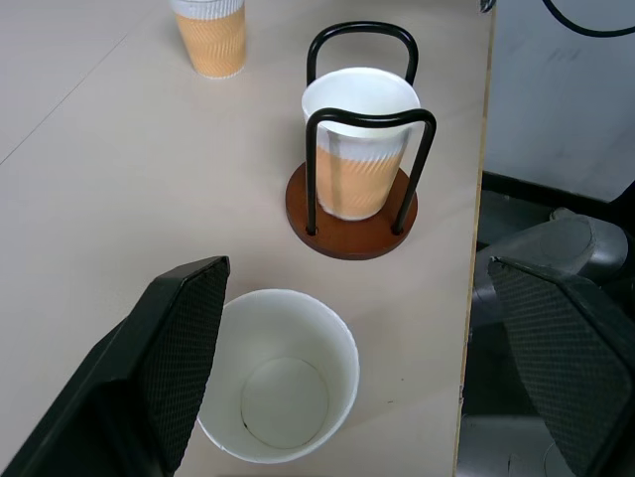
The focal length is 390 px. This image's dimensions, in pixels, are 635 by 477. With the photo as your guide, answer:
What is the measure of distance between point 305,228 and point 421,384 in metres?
0.134

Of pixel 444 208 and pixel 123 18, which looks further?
pixel 123 18

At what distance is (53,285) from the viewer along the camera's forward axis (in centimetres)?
27.6

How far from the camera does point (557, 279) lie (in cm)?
7.9

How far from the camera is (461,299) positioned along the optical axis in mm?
277

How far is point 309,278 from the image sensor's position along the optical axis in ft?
0.934

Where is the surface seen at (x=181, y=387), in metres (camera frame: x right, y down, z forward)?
(-0.026, 0.027, 0.073)

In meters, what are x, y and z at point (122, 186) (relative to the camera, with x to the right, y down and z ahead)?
(-0.164, -0.045, 0.324)

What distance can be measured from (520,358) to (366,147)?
0.158m

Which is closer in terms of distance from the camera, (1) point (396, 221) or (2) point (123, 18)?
(1) point (396, 221)

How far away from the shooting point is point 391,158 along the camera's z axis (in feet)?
0.774

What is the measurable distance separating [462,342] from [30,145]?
1.310 ft

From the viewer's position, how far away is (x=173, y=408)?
2.73 inches

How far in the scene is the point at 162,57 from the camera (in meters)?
0.414

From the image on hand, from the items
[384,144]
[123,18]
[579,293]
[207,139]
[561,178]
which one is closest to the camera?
[579,293]

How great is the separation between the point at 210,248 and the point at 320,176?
102 millimetres

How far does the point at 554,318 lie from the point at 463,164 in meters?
0.285

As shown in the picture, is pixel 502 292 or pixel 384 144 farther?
pixel 384 144

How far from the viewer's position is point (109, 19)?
1.481 ft

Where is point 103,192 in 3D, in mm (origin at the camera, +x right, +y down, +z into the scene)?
(-178, -40, 320)

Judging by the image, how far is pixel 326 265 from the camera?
290 mm

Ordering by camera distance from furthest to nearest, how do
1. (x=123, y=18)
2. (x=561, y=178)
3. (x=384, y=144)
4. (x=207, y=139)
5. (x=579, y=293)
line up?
1. (x=561, y=178)
2. (x=123, y=18)
3. (x=207, y=139)
4. (x=384, y=144)
5. (x=579, y=293)

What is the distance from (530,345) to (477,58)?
410 millimetres
